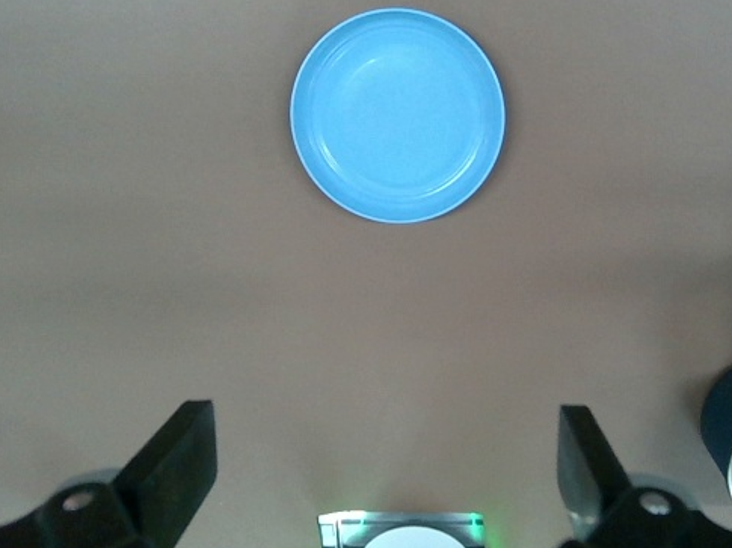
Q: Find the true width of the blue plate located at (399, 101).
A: about 19.9 centimetres
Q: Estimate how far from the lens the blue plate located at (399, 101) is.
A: about 55.2 centimetres
